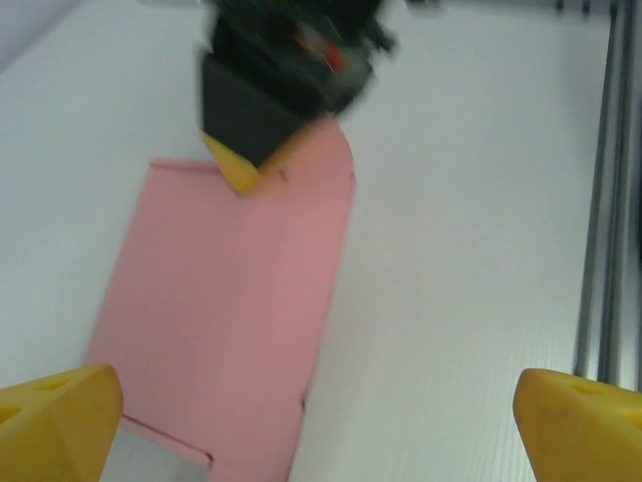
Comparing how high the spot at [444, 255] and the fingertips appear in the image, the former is higher.
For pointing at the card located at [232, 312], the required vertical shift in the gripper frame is down.
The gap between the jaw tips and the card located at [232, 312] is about 118 mm.
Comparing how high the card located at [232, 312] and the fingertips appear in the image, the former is higher.
